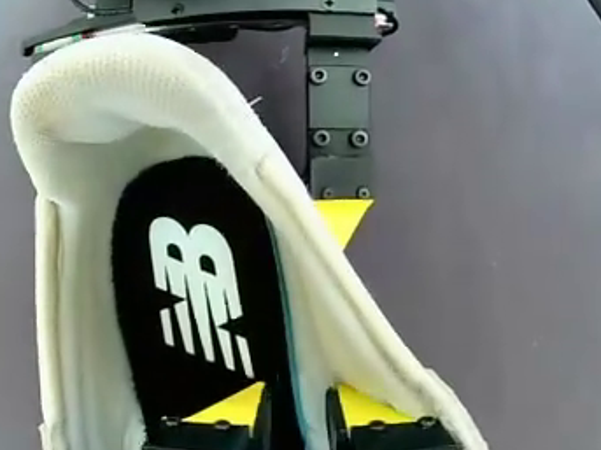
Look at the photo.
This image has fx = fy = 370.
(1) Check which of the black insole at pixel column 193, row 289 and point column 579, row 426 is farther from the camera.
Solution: The more distant is point column 579, row 426.
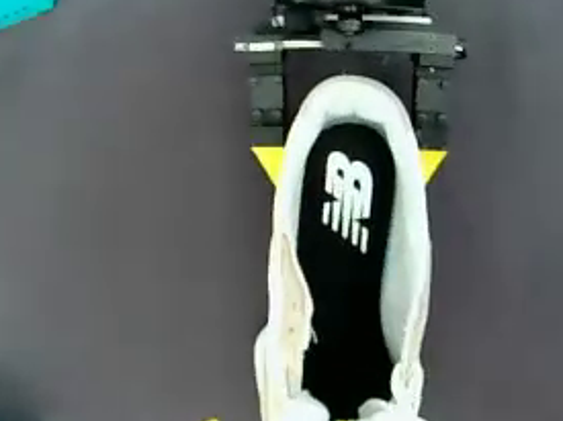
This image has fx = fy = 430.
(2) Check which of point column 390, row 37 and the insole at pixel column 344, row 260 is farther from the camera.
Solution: The more distant is the insole at pixel column 344, row 260.
